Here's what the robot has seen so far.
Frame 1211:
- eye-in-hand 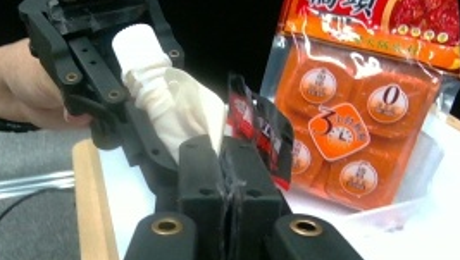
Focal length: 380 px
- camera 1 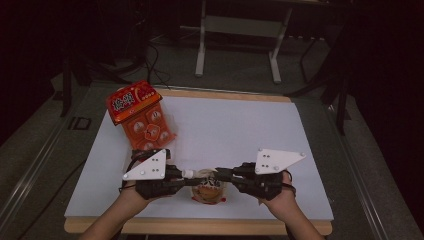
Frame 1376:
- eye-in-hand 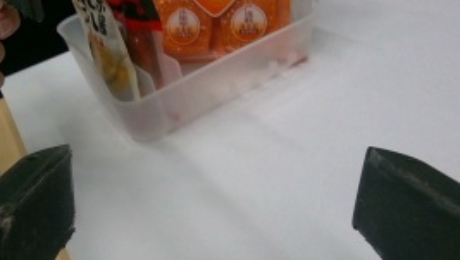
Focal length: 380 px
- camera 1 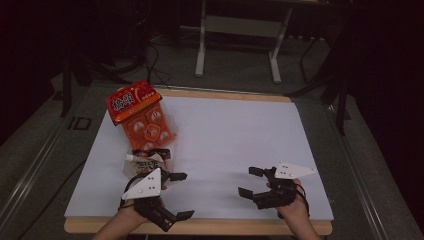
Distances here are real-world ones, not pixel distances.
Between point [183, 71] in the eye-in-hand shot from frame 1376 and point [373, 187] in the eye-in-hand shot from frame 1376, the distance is 362 millimetres.
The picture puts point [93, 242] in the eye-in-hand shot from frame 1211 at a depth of 382 millimetres.
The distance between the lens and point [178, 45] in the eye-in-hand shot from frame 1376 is 405 millimetres.
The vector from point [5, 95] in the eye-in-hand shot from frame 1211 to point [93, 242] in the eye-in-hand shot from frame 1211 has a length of 196 millimetres.
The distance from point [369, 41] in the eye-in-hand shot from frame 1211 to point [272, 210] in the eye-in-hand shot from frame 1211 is 359 millimetres.
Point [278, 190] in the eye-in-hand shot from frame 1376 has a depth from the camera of 277 millimetres.
